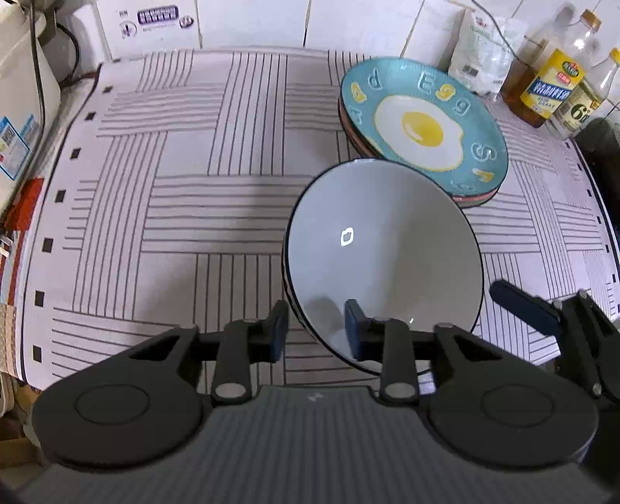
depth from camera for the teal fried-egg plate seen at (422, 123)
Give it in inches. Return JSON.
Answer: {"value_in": 11.4}
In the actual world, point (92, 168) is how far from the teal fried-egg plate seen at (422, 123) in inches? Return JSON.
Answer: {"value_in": 14.8}
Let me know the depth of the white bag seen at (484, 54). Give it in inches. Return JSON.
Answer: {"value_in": 11.7}
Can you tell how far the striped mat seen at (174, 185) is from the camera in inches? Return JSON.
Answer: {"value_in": 10.0}
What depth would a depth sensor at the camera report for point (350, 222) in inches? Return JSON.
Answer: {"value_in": 6.4}
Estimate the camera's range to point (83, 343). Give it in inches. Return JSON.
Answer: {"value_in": 7.4}
